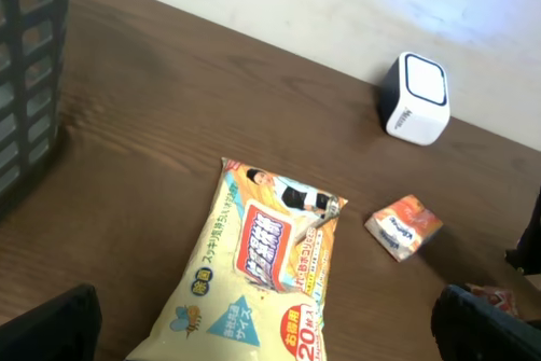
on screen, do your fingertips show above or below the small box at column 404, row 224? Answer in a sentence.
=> The fingertips appear below the small box at column 404, row 224 in the picture.
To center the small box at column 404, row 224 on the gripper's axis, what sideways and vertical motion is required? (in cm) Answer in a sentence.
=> It's 14.6 centimetres to the right and 12.8 centimetres down in the gripper's frame.
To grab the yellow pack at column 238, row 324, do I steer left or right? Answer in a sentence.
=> In this image, the yellow pack at column 238, row 324 sits on the gripper's left.
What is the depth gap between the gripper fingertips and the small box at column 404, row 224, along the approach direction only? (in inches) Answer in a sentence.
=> For the fingertips to be even with the small box at column 404, row 224, the arm must advance 9.3 inches.
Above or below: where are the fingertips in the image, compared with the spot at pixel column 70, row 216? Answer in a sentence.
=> In the image, the fingertips are below the spot at pixel column 70, row 216.
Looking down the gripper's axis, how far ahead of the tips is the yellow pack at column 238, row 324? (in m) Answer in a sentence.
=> Measured along the approach axis, the fingertips are short of the yellow pack at column 238, row 324 by 0.082 metres.
